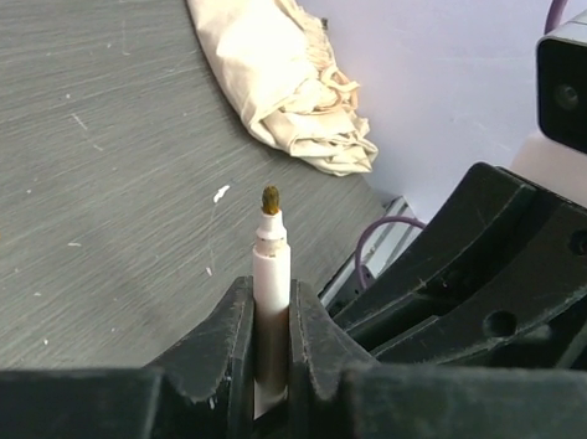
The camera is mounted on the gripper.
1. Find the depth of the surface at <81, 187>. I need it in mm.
384 millimeters
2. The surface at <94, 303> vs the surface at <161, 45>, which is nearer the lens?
the surface at <94, 303>
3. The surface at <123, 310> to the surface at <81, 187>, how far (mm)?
105 millimeters
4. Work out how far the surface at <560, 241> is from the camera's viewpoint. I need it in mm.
144 millimeters
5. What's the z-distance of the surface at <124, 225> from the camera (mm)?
399 millimeters
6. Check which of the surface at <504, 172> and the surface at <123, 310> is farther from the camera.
the surface at <123, 310>
